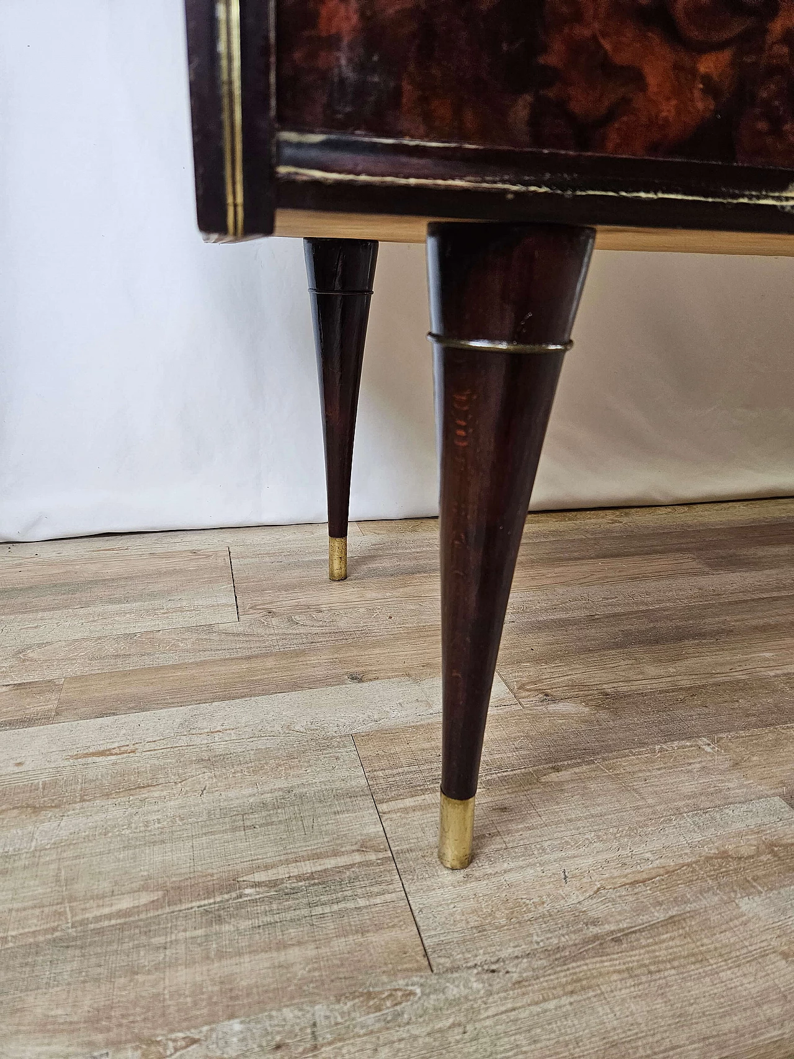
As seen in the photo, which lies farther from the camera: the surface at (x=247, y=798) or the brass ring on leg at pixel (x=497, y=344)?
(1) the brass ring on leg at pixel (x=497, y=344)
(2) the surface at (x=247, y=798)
2
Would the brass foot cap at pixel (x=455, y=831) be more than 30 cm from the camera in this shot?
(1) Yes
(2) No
1
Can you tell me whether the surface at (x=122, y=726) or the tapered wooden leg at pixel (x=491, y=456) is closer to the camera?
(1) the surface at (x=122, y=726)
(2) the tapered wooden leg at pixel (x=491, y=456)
2
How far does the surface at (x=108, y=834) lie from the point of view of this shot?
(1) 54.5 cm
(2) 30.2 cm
1
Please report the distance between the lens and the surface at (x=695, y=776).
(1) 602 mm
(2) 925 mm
1
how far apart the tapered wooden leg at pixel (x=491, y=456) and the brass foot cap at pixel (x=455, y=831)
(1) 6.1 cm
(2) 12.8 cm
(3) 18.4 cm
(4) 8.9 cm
3
